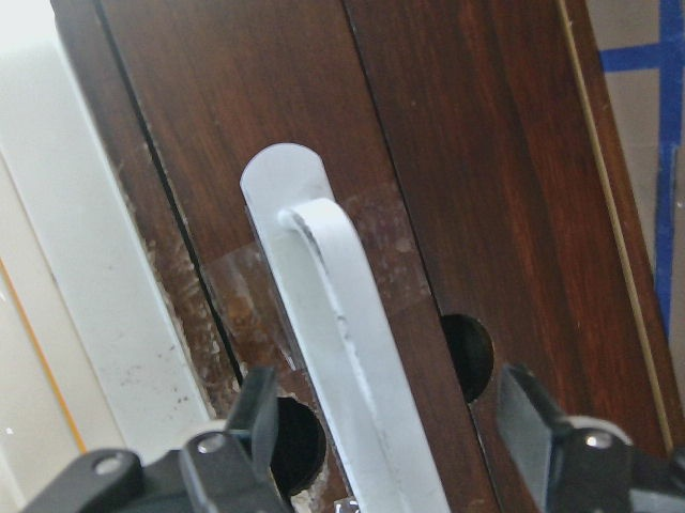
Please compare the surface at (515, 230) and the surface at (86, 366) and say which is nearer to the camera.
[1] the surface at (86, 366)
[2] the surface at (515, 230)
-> 1
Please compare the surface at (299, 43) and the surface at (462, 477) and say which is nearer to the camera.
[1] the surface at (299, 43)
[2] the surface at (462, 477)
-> 1
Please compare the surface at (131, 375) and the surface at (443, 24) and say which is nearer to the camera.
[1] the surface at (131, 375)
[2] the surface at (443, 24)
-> 1
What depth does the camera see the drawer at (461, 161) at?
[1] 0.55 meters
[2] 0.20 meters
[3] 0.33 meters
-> 2
